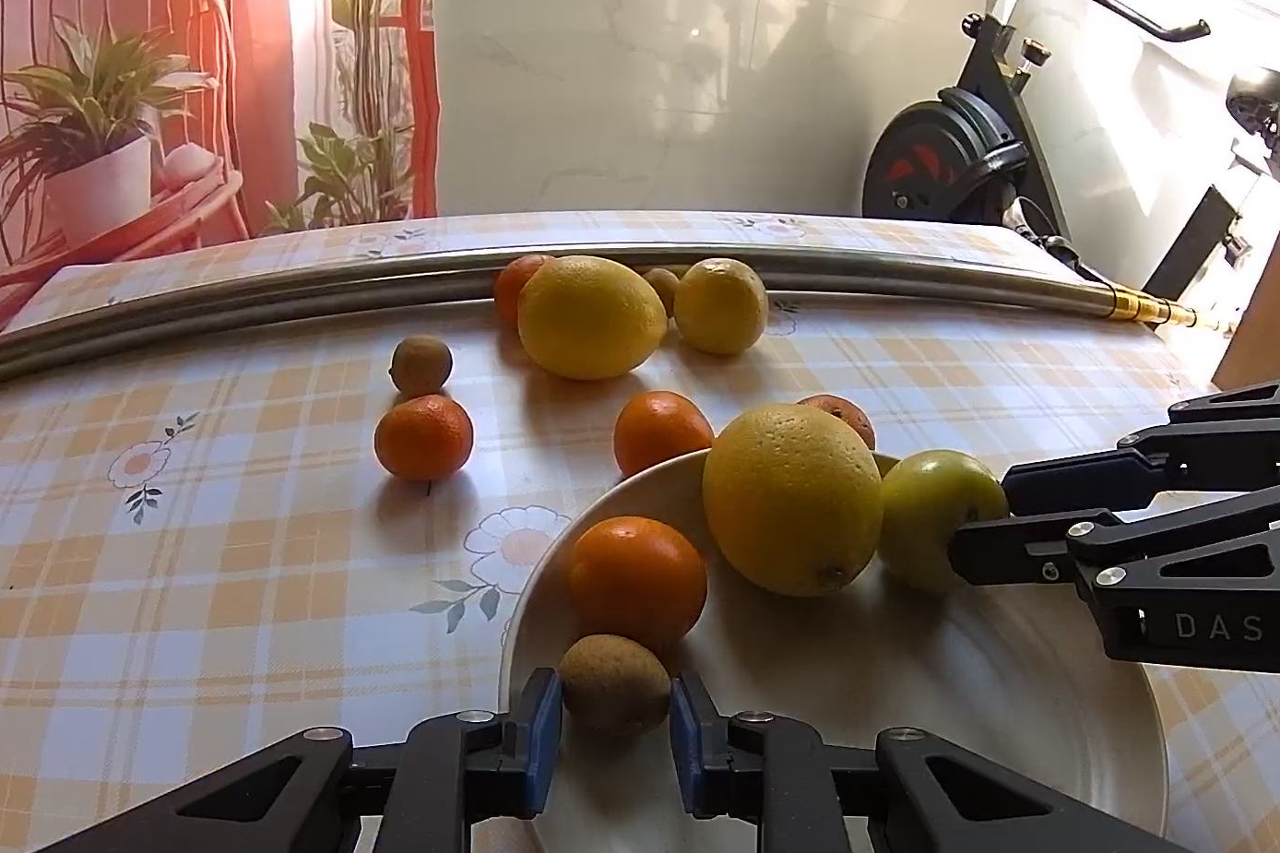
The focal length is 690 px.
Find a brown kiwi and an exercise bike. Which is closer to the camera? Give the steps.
Brown kiwi: at (615, 684), depth ≈ 15.1 cm
Exercise bike: at (975, 140), depth ≈ 98.2 cm
Depths: 15.1 < 98.2
Closer to the camera: brown kiwi
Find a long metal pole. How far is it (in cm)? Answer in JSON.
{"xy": [255, 306], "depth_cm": 31.4}
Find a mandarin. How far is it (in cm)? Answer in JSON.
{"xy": [638, 583], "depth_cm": 17.7}
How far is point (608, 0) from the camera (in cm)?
106.6
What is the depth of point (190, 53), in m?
0.518
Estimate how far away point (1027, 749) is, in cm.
17.2
